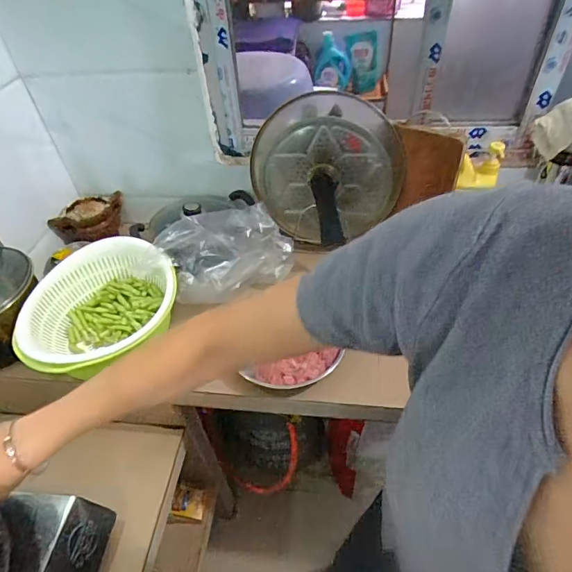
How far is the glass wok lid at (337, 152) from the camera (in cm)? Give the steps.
Edges: (324, 89), (324, 247)
Actual size ≈ 35.0 cm
Size in pixels = 247 - 89 = 158 px
Focal length ≈ 410 px
Depth = focal length × actual size / size in pixels = 410 × 35.0 / 158 = 90.8 cm
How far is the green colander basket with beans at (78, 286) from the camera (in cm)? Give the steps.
Edges: (15, 355), (170, 258)
Actual size ≈ 33.7 cm
Size in pixels = √((170 - 15)² + (355 - 258)²) = 183 px
Depth = focal length × actual size / size in pixels = 410 × 33.7 / 183 = 75.5 cm
